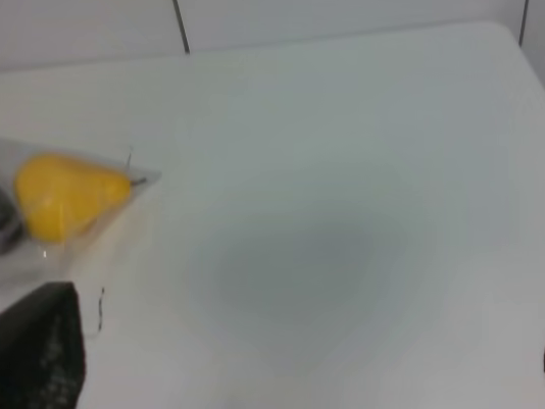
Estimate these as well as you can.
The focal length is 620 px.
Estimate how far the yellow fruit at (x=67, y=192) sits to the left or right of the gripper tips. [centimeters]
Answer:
18.0 centimeters to the left.
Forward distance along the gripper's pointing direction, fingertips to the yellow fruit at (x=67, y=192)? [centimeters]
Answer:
37.8 centimeters.
